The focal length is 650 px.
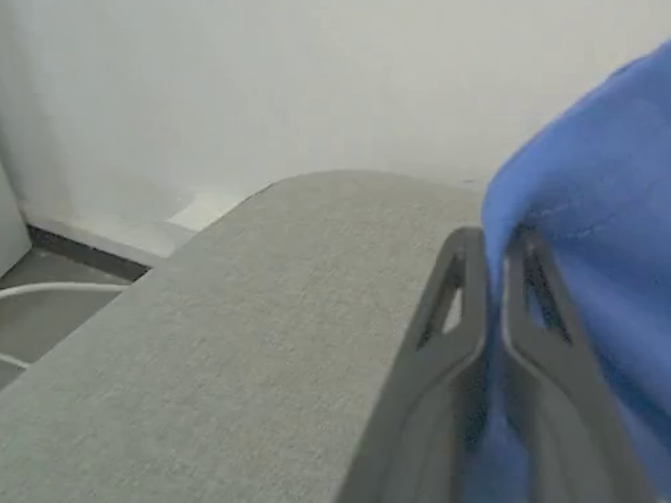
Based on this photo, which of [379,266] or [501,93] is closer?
[379,266]

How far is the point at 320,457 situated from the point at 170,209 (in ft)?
2.028

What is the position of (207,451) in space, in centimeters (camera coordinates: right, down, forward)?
(-4.7, 7.6, 28.9)

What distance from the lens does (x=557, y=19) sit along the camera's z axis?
45.3 centimetres

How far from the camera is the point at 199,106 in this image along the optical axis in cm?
71.9

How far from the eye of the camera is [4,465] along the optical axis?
1.000ft

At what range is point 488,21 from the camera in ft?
1.593

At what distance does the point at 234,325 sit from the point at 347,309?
53 millimetres

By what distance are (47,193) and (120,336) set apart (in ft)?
2.242

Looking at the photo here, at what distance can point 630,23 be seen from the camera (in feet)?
1.392

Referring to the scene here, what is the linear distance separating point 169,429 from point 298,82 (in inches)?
15.68

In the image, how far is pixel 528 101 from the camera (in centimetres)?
50.9

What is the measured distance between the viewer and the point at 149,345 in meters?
0.348

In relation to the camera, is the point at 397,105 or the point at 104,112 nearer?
the point at 397,105

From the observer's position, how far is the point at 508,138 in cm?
54.1

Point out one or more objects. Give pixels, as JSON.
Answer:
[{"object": "white cable", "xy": [47, 288]}]

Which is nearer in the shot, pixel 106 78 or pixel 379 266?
pixel 379 266

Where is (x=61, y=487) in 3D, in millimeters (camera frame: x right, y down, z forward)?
(-97, 86, 289)
